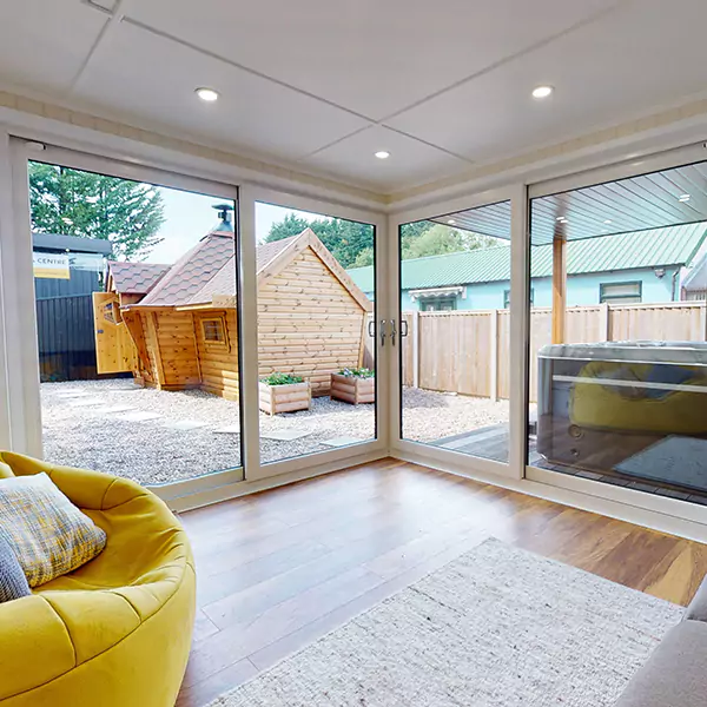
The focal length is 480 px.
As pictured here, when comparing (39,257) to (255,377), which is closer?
(39,257)

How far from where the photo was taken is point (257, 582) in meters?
2.26

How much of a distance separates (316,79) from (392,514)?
8.20 ft

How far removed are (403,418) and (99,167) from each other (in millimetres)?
3039

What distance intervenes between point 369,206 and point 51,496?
3262mm

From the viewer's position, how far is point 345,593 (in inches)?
85.4

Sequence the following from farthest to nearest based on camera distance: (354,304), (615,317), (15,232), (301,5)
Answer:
(354,304), (615,317), (15,232), (301,5)

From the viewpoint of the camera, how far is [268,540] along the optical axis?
2.71 m

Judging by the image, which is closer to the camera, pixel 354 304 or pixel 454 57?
pixel 454 57

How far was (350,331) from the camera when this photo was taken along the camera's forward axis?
4.46m

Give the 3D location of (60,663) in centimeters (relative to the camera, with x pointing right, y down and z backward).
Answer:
(-64, 68, -106)

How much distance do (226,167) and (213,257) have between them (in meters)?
0.60

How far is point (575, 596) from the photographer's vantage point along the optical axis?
6.88 feet

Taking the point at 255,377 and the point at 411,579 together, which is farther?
the point at 255,377

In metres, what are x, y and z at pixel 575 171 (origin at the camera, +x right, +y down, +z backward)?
(1.43, -1.17, -3.11)

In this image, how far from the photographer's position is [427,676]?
163cm

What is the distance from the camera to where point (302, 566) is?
242cm

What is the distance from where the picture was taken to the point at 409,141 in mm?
3115

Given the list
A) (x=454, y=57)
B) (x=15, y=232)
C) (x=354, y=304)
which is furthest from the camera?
(x=354, y=304)

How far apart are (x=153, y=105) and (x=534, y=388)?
300 cm

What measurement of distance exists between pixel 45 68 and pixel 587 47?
2414mm

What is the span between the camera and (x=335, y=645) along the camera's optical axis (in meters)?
1.81

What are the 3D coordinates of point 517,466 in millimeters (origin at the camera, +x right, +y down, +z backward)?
(1198, 820, -3512)
